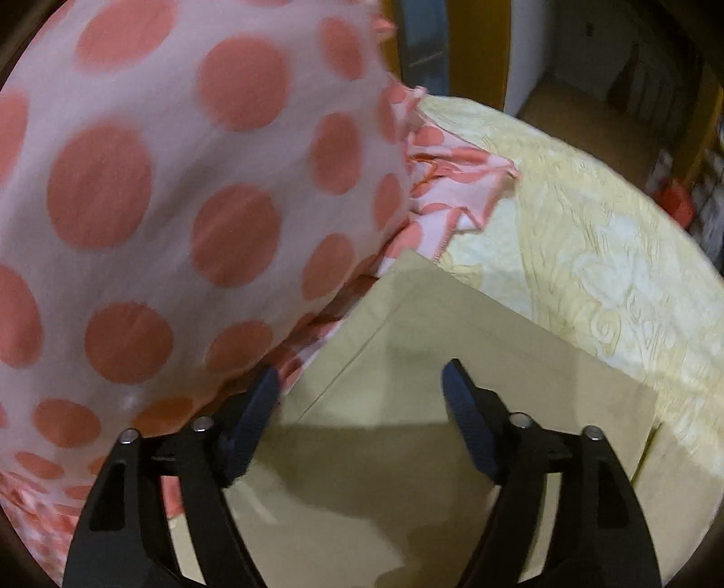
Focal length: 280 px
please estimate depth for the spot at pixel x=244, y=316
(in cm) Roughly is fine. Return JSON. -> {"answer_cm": 9}
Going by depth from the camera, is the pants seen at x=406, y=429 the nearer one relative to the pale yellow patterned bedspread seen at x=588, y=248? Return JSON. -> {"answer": true}
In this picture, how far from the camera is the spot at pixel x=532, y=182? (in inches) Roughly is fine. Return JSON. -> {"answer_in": 7}
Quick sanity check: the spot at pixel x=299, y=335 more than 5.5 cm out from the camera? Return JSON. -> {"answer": true}
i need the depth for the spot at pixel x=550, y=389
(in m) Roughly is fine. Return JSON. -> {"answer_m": 0.10}
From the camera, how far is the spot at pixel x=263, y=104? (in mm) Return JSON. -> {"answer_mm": 60}
